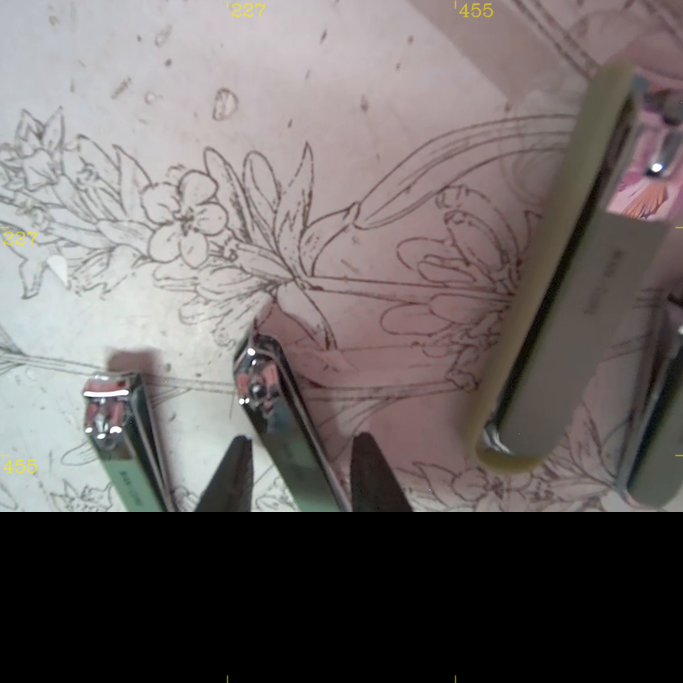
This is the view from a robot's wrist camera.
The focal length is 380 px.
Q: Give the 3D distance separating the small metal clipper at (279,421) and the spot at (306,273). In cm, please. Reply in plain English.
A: The distance from the small metal clipper at (279,421) to the spot at (306,273) is 3.3 cm.
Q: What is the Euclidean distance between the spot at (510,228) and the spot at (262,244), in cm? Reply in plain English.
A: A string stretched from the spot at (510,228) to the spot at (262,244) would measure 5.6 cm.
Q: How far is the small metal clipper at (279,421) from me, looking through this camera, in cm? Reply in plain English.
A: The distance from the camera to the small metal clipper at (279,421) is 9.0 cm.
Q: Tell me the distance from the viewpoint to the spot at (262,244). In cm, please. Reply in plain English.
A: The range from the camera to the spot at (262,244) is 9.0 cm.
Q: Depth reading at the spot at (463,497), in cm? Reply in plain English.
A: The depth of the spot at (463,497) is 10.8 cm.
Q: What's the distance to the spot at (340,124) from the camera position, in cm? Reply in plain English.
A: Judging by eye, the spot at (340,124) is 8.3 cm from the camera.
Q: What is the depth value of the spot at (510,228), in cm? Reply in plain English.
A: The image puts the spot at (510,228) at a depth of 8.9 cm.
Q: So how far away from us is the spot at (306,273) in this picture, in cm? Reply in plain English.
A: Along the camera's viewing axis, the spot at (306,273) is 9.2 cm out.
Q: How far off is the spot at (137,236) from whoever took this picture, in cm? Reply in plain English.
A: Along the camera's viewing axis, the spot at (137,236) is 8.9 cm out.
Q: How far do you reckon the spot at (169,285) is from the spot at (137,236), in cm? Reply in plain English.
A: The segment joining the spot at (169,285) and the spot at (137,236) has a length of 1.4 cm.
